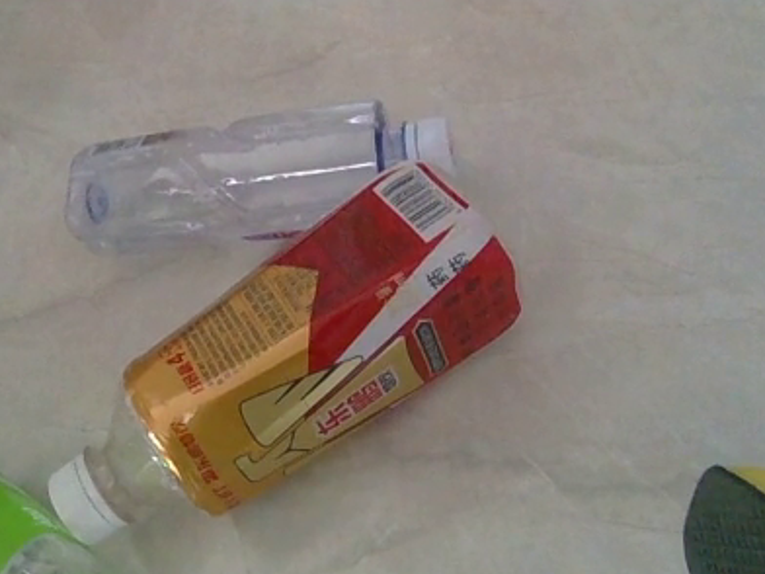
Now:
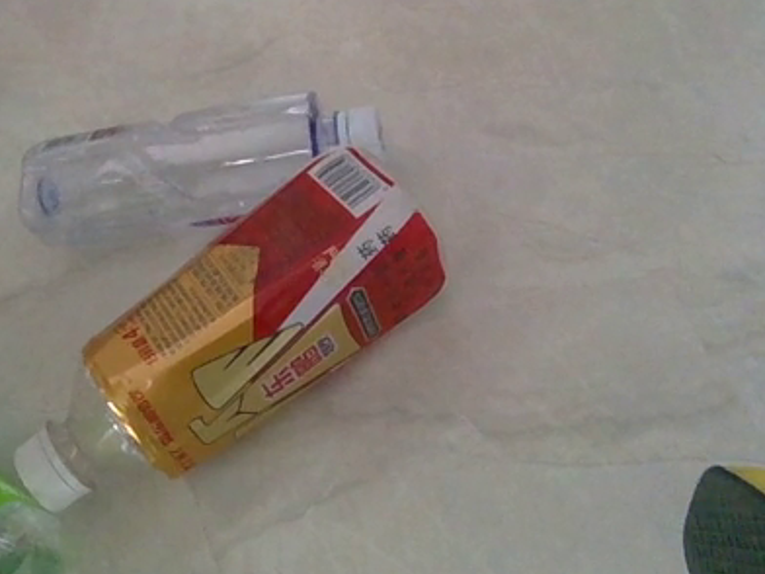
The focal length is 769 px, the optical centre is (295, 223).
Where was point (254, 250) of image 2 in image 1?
[312, 274]
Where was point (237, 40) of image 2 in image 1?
[298, 42]
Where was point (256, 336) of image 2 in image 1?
[312, 369]
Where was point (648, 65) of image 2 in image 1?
[753, 79]
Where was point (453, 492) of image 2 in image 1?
[524, 552]
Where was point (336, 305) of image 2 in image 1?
[401, 337]
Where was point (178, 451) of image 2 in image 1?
[222, 489]
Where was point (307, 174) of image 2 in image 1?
[372, 191]
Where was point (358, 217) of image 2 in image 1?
[428, 242]
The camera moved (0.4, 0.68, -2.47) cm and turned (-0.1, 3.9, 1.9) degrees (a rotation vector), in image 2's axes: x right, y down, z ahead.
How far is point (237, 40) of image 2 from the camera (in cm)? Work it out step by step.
Same point in image 1: (298, 42)
Lens distortion: small
Corrected for the turn = (298, 42) rotated by (0.1, -3.9, -1.9) degrees = (240, 41)
Disparity in x = 240 - 237 = 3 px, too small to triangulate
Estimated depth ≈ 48.4 cm
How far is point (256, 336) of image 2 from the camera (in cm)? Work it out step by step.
Same point in image 1: (312, 369)
Lens distortion: small
Corrected for the turn = (312, 369) rotated by (0.1, -3.9, -1.9) degrees = (264, 368)
Disparity in y = 368 - 336 = 32 px
Pixels from centre = 368 - 223 = 145 px
Depth = (focal length × move down - pixels from centre × move ahead) / disparity = (769 × 0.68 - 145 × (-2.47)) / 32 = (522.92 - (-358.15)) / 32 = 881.07 / 32 = 27.5 cm
